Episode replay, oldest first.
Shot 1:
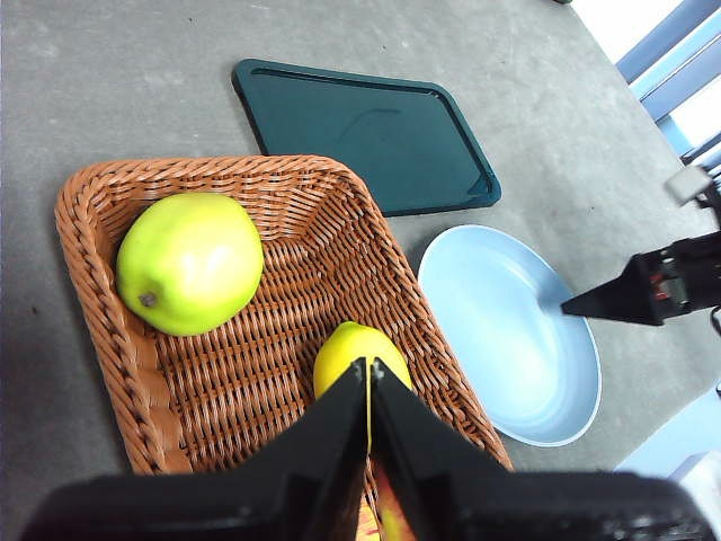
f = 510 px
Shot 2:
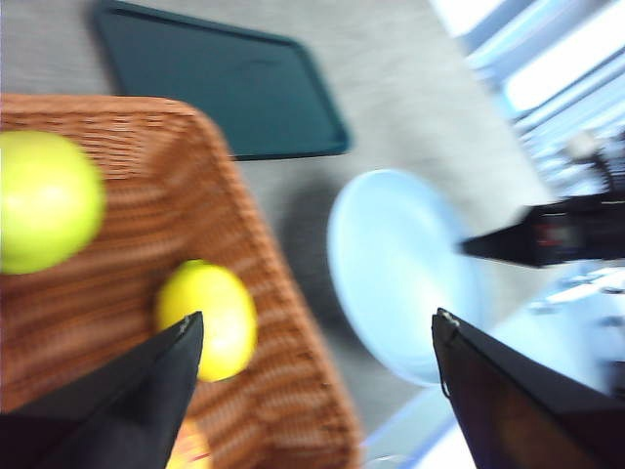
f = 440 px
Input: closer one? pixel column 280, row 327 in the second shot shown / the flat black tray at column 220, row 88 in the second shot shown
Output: pixel column 280, row 327 in the second shot shown
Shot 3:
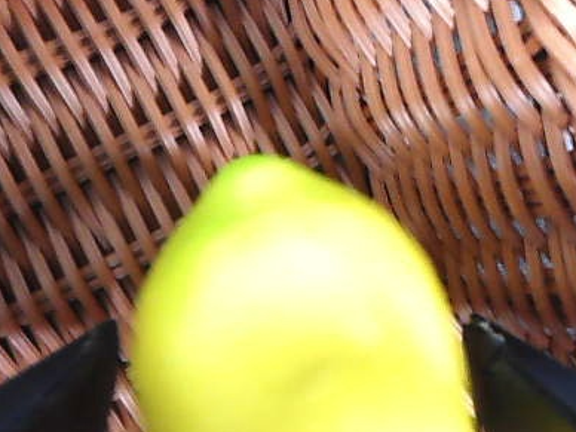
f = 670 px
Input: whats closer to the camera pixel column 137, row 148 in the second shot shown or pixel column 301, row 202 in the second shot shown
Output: pixel column 137, row 148 in the second shot shown
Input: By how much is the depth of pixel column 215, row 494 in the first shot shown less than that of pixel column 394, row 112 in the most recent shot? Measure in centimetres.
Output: 8.1
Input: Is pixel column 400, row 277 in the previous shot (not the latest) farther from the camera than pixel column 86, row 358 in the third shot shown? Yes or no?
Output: Yes.
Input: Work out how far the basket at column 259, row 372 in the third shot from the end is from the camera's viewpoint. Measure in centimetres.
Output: 31.7
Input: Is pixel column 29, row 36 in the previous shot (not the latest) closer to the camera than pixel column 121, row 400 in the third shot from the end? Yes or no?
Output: No.
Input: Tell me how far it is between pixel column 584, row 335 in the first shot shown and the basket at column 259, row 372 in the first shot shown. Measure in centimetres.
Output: 32.7
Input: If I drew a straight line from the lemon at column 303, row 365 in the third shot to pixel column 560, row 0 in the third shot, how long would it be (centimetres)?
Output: 6.6
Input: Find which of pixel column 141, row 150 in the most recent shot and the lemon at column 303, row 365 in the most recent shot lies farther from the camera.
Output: pixel column 141, row 150 in the most recent shot
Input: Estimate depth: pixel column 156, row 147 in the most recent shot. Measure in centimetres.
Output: 14.7
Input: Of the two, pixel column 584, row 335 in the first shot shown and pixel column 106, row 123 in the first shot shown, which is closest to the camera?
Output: pixel column 106, row 123 in the first shot shown
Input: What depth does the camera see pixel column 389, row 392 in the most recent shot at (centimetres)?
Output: 9.8
